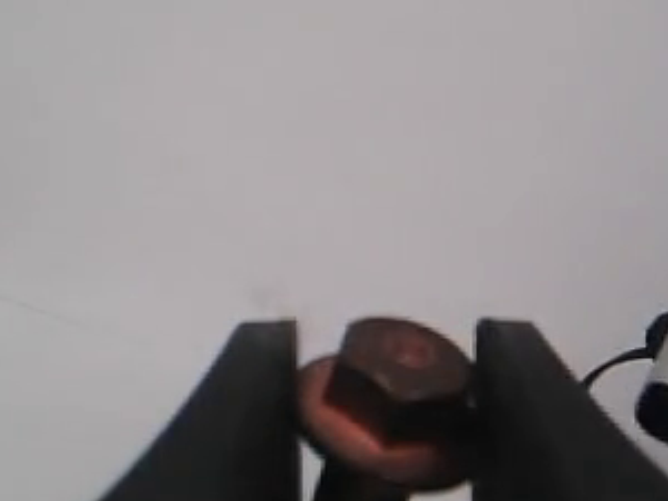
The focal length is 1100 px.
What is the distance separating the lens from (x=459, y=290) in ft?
2.483

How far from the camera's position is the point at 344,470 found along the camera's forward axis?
0.360ft

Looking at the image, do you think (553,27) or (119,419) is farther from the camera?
(119,419)

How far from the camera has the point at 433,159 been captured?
716 millimetres

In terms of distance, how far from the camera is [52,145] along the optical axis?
2.587ft

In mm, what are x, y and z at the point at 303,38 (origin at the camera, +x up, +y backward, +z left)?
(136, -700, 20)

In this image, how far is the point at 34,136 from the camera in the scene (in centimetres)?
78.9

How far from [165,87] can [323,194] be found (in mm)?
130

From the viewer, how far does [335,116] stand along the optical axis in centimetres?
72.0

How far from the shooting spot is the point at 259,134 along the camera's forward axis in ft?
2.428

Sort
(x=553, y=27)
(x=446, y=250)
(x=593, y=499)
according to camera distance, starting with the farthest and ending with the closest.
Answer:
1. (x=446, y=250)
2. (x=553, y=27)
3. (x=593, y=499)

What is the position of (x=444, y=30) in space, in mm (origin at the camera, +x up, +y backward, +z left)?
(137, -672, -69)

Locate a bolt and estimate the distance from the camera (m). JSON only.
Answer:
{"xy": [364, 448], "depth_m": 0.107}

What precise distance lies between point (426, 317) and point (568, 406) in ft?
2.233

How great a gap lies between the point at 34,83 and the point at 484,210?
1.065ft

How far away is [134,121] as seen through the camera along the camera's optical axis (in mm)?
762

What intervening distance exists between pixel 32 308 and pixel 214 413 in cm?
79.8

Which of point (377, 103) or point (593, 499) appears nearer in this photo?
point (593, 499)
